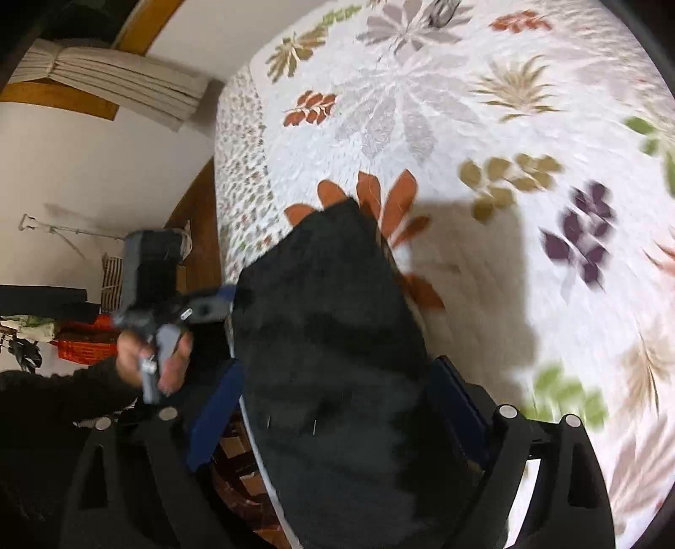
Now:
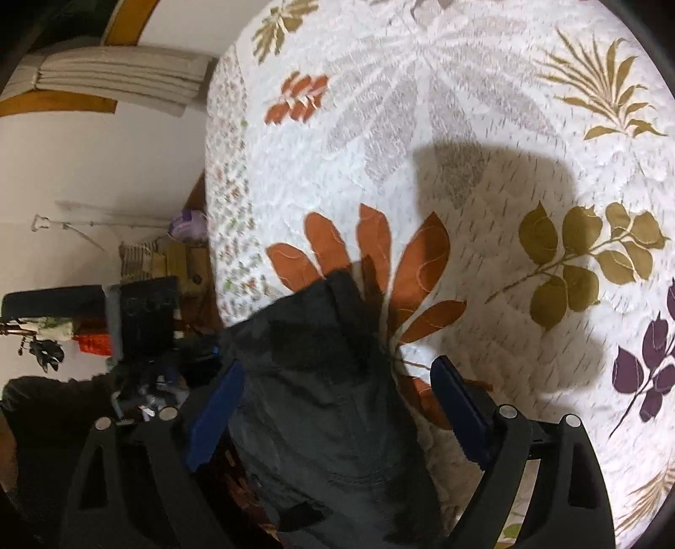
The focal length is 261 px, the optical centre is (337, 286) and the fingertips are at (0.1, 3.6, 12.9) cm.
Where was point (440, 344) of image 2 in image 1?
[417, 244]
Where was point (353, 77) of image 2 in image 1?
[353, 96]
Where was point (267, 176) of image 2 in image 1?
[286, 161]
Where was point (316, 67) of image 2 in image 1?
[326, 88]
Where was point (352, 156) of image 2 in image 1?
[353, 143]
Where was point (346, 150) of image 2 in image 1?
[349, 140]
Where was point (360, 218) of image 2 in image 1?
[358, 180]
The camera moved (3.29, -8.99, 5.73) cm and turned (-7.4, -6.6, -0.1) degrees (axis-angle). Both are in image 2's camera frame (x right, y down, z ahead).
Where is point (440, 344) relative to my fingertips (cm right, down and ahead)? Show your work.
Match in image 1: (417, 244)
Lens distortion: small
Corrected for the turn = (417, 244) rotated by (7.4, 6.6, 0.1) degrees = (454, 206)
Shift in y = 206 - 344 = -138 px
Pixels from centre = 206 - 286 = -80 px
Depth = (focal length · move down - pixels from centre · move ahead) / shift = (261 · (-8.99) - (-80) · 5.73) / (-138) = (-2346.39 - (-458.4)) / (-138) = -1887.99 / (-138) = 13.7 cm
Right of the camera ≈ 5.8 cm
Down from the camera ≈ 3.3 cm
Offset = (right, down, depth) - fingertips = (5.8, 3.3, 13.7) - (0.1, 3.6, 12.9) = (5.7, -0.3, 0.8) cm
Is that point where the fingertips would close? no
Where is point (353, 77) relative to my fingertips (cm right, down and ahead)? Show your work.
Match in image 1: (353, 96)
Lens distortion: too large to triangulate
Depth by eye ≈ 15.1 cm
Right of the camera ≈ 1.2 cm
Down from the camera ≈ -16.0 cm
Offset = (right, down, depth) - fingertips = (1.2, -16.0, 15.1) - (0.1, 3.6, 12.9) = (1.1, -19.6, 2.2) cm
Is that point where the fingertips would close? no
